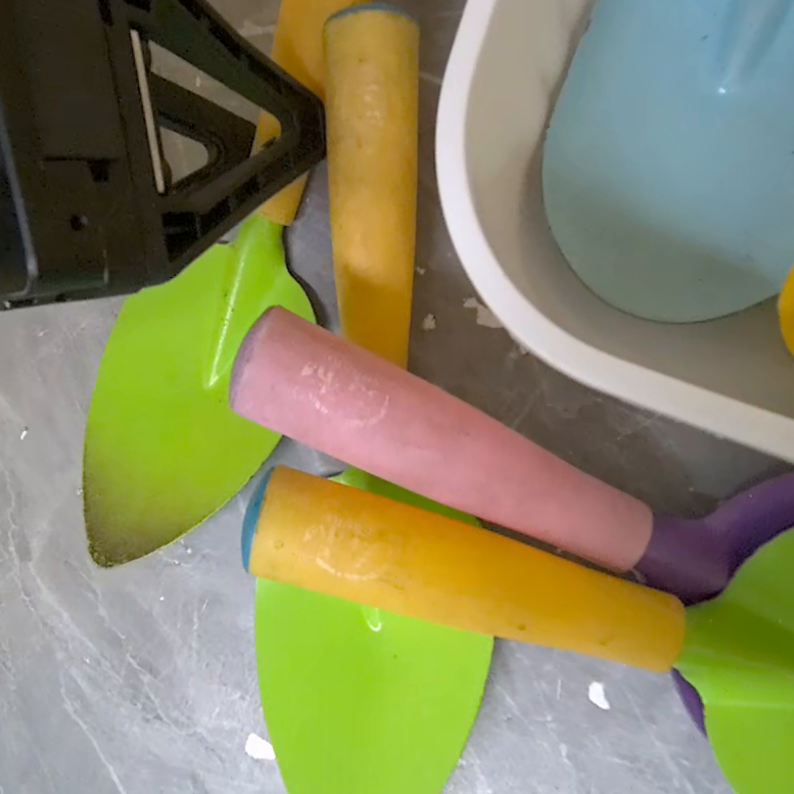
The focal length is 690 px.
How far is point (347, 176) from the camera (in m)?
0.18
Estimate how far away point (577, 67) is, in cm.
18.3
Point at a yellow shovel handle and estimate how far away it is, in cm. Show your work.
Position in the image: (339, 542)
Edges: (248, 516), (682, 636)
Apparent size = √((682 − 248)² + (636 − 516)²) = 450 px
Physical size ≈ 10.2 cm
Depth = focal length × physical size ÷ apparent size = 690 × 10.2 ÷ 450 = 15.6 cm
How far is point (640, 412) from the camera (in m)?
0.18
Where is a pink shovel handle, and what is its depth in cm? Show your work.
Position in the image: (326, 392)
Edges: (239, 353), (649, 537)
Apparent size = √((649 − 239)² + (537 − 353)²) = 449 px
Physical size ≈ 10.3 cm
Depth = focal length × physical size ÷ apparent size = 690 × 10.3 ÷ 449 = 15.8 cm
